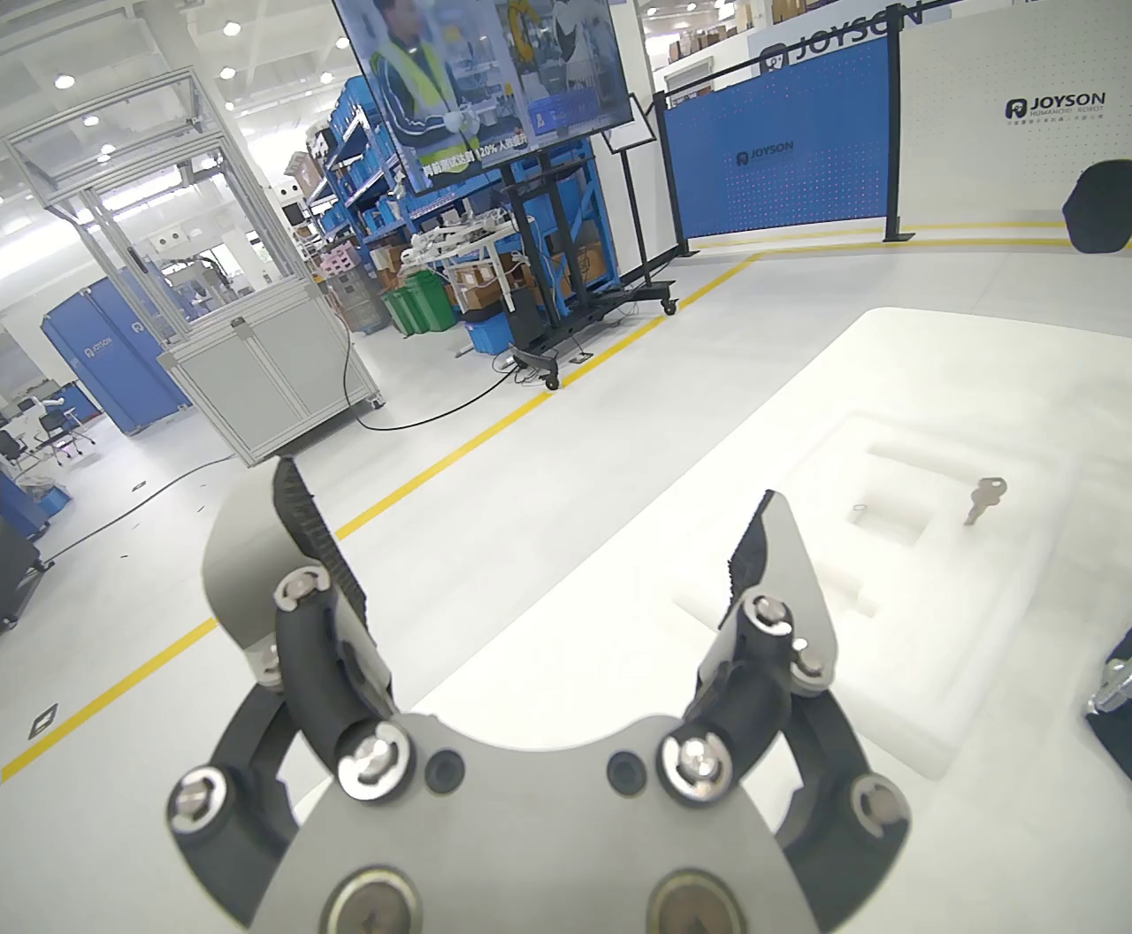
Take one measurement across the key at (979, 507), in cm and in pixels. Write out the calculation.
True size ≈ 4.1 cm
Edges: (968, 526), (998, 477)
Size in the image = √((998 − 968)² + (526 − 477)²) = 57 px
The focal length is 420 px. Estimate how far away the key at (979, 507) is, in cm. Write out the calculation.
Depth = focal length × true size / size in the image = 420 × 4.1 / 57 = 30.2 cm
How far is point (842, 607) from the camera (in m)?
0.291
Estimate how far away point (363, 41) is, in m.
1.473
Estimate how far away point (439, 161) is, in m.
1.772
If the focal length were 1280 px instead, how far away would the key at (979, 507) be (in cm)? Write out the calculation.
Depth = focal length × true size / size in the image = 1280 × 4.1 / 57 = 92.1 cm
